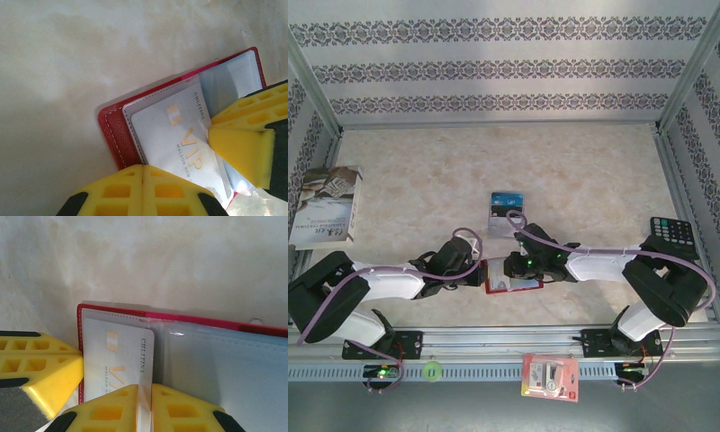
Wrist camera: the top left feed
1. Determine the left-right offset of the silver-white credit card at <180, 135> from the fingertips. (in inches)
0.9 in right
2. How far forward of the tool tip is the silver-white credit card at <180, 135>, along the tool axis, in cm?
around 1.8 cm
